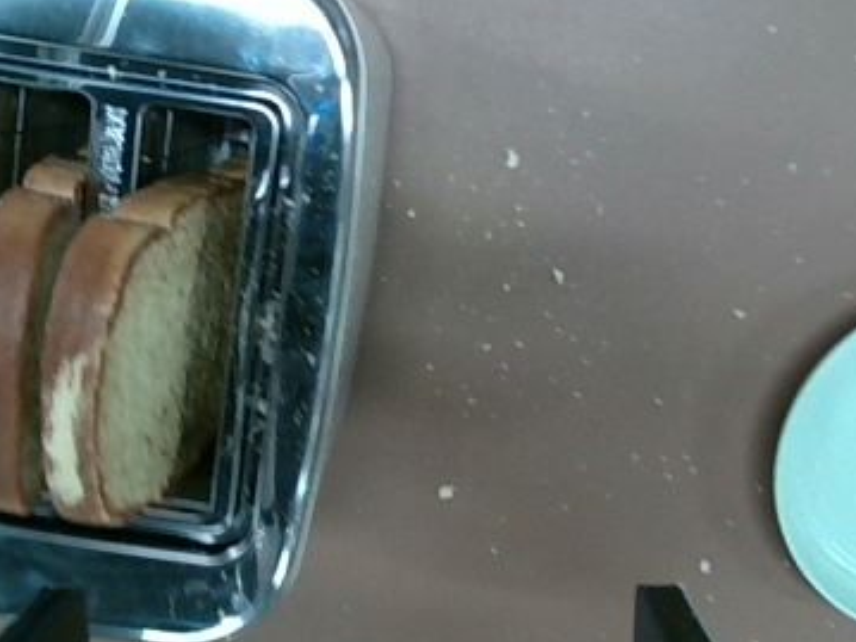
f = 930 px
If the slice near [141, 304] must end up exactly halfway across the photo, which way does it travel, right or left?
Answer:
Right
Would shifting the gripper to the right, as the camera sees it, shrink its sideways misalignment with the toaster near [120, 36]?
Answer:
No
